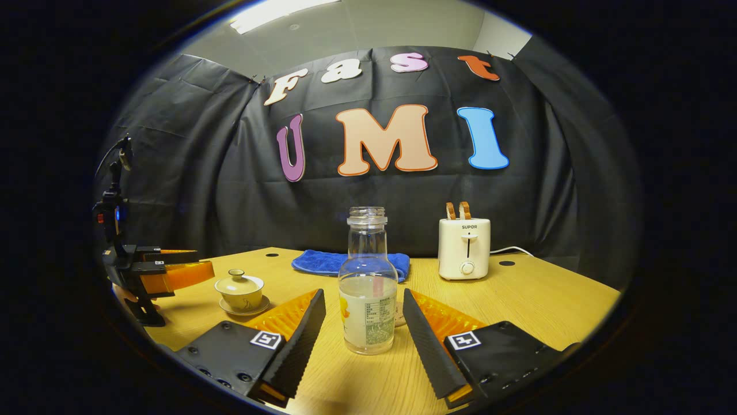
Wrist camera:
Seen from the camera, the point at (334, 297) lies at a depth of 0.327 m.
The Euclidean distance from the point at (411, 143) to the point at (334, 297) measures 0.591 m.
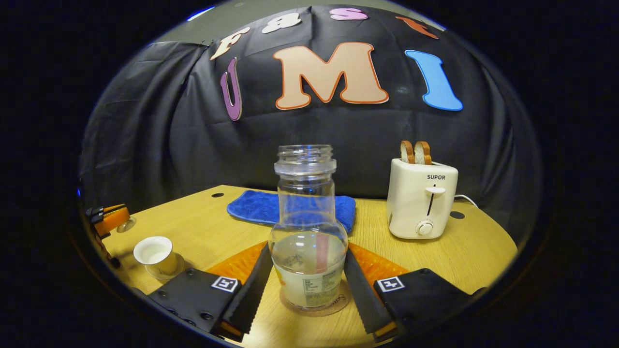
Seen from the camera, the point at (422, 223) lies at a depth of 0.212 m.
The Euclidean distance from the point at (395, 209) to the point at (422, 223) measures 0.067 m.
